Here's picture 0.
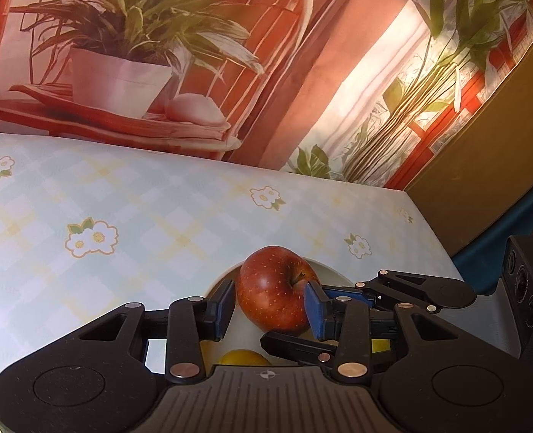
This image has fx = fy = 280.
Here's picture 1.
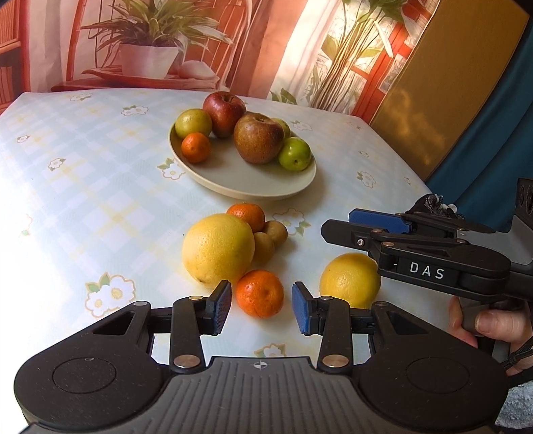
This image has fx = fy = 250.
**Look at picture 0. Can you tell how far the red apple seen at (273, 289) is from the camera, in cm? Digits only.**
18

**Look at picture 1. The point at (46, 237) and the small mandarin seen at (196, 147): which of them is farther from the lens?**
small mandarin seen at (196, 147)

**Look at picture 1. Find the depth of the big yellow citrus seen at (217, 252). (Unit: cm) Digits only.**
17

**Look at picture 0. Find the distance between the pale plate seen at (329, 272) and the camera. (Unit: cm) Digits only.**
26

